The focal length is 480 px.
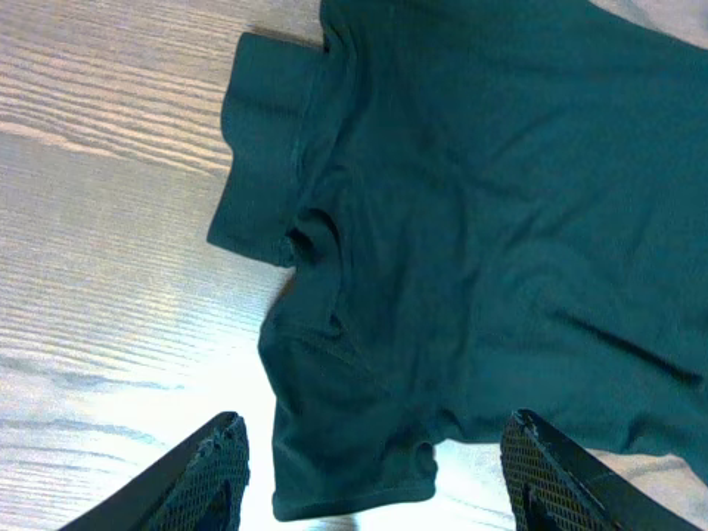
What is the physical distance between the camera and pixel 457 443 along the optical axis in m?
0.44

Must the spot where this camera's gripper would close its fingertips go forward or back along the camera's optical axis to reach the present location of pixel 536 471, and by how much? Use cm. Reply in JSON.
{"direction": "back", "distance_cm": 1.9}

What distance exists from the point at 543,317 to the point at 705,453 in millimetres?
209

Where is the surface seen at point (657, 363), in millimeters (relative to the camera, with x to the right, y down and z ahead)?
(291, 94, 443)

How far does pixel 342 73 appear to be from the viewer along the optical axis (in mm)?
417

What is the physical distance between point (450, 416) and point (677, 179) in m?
0.32

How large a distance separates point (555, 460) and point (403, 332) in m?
0.36

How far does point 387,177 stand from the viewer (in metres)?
0.43

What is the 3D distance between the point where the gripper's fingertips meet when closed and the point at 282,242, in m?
0.34

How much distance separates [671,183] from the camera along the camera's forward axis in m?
0.45

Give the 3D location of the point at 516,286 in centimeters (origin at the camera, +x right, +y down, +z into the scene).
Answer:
(15.1, 2.0, 43.8)

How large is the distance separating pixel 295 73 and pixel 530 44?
21.8 cm

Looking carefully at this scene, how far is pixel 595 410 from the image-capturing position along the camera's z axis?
0.44m

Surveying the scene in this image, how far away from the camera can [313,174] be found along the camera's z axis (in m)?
0.42

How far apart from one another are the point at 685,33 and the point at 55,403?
2.215 feet

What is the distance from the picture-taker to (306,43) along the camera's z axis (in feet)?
1.41

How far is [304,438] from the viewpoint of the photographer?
0.42m

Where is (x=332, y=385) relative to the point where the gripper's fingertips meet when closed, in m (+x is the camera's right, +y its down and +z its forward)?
(-0.022, 0.073, 0.333)

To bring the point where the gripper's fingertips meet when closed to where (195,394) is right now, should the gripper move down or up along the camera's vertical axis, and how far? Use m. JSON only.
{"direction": "down", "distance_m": 0.080}

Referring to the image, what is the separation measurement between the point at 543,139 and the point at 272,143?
0.25 metres

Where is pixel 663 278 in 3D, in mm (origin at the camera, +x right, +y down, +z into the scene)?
(297, 12, 445)

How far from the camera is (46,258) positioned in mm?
422
